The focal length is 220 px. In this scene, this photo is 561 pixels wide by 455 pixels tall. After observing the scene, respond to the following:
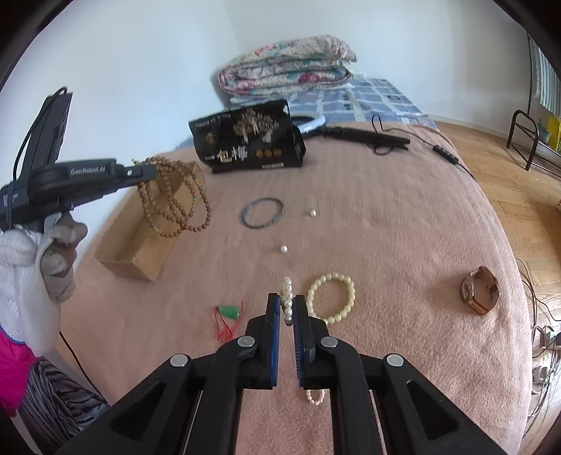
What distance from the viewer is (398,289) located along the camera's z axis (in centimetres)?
21.9

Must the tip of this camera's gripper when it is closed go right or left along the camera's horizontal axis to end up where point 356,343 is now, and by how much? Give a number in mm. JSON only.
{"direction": "right", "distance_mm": 75}

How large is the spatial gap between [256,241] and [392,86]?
1.228m

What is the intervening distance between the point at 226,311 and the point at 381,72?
170.0 centimetres

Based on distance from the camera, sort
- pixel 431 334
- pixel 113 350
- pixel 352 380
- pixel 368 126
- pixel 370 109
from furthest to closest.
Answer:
pixel 370 109 > pixel 368 126 > pixel 113 350 > pixel 431 334 > pixel 352 380

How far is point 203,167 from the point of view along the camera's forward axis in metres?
0.527

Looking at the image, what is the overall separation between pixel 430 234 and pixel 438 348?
0.157m

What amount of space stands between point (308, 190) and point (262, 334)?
31.2 cm

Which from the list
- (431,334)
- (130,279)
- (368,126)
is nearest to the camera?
(431,334)

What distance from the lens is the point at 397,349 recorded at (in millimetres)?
179

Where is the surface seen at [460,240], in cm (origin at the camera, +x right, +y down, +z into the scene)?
(25.5, -0.3, 23.0)

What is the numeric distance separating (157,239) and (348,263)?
285 mm

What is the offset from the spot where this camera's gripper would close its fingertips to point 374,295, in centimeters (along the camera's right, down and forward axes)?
(10.4, 2.3, 9.4)

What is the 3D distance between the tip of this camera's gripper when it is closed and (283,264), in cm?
15.0

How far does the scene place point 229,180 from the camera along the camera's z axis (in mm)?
443

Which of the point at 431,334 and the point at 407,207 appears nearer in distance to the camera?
the point at 431,334

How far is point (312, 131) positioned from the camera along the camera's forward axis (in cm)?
49.1

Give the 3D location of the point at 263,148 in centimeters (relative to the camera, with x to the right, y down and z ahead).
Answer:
(-3.7, -18.8, 40.0)

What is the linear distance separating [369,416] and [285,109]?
41.2 centimetres

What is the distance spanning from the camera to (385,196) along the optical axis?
12.37 inches

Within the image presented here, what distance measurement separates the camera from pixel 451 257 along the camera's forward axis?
0.223m

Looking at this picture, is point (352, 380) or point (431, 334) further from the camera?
point (431, 334)

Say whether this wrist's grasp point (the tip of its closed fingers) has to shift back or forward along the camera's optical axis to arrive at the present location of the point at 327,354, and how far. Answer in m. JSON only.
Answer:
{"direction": "back", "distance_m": 0.059}

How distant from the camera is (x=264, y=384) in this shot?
6.2 cm

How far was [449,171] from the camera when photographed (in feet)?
1.063

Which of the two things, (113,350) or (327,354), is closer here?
(327,354)

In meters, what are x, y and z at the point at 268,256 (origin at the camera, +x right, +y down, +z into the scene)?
(-0.018, 0.018, 0.291)
